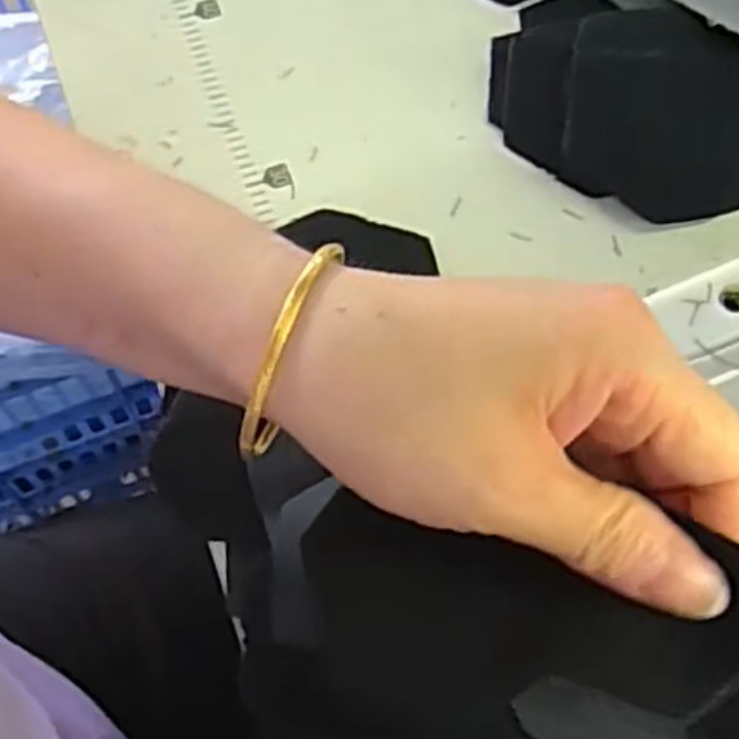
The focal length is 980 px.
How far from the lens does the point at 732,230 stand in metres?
0.407

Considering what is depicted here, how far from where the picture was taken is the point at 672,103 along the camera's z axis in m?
0.409

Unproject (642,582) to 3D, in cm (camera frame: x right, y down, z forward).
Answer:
(6.2, 4.8, 22.4)

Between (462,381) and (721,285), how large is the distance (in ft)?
0.685

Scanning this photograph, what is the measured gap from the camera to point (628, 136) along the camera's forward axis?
407mm

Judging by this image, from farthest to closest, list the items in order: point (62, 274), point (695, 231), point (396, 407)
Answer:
point (695, 231) > point (62, 274) > point (396, 407)

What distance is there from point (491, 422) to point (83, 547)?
0.337 metres

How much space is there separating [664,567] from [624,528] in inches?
0.49

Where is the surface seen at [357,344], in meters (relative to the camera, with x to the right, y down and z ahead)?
(-0.003, -0.005, 0.214)

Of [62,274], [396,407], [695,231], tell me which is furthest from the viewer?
[695,231]

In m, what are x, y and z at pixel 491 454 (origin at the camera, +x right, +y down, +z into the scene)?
(0.026, 0.018, 0.210)

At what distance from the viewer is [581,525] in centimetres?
21.8

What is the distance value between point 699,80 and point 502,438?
266 mm

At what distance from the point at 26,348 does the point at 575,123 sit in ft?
1.049

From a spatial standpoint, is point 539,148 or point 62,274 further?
point 539,148

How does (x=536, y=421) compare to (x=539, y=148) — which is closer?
(x=536, y=421)

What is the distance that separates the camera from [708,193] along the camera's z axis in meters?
0.406

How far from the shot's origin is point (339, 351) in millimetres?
214

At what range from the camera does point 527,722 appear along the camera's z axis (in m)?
0.292

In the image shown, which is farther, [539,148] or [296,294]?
[539,148]

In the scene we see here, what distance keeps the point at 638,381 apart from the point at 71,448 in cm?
61.5

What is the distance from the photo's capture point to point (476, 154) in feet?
1.397

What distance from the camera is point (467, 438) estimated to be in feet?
0.689
